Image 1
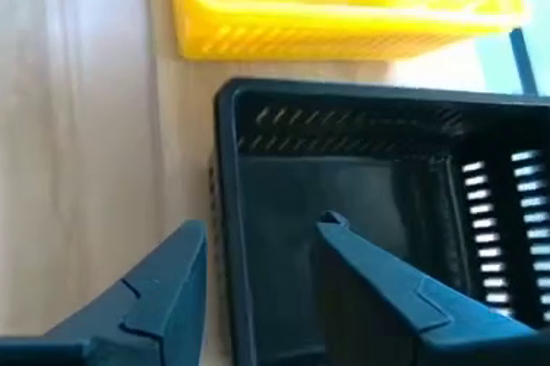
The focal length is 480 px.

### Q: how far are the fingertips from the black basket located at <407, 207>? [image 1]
21.4 cm.

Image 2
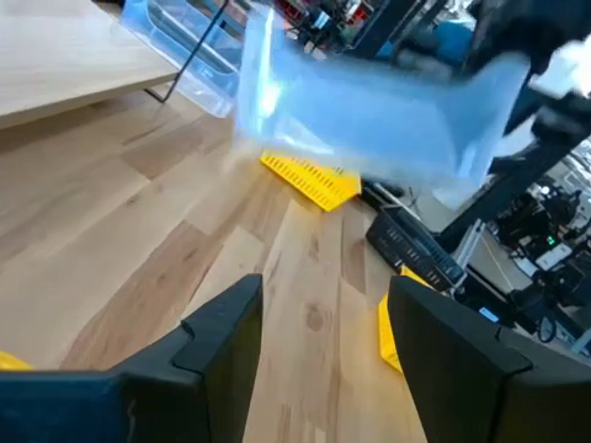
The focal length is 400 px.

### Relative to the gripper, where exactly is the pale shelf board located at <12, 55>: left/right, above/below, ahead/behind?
22.0 cm left, 7.4 cm up and 21.8 cm forward.

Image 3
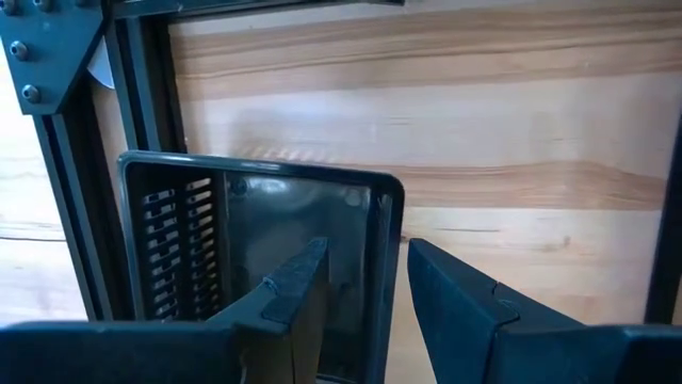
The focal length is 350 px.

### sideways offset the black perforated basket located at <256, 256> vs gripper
5.8 cm left.

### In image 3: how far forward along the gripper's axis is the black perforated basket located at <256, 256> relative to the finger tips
7.1 cm.

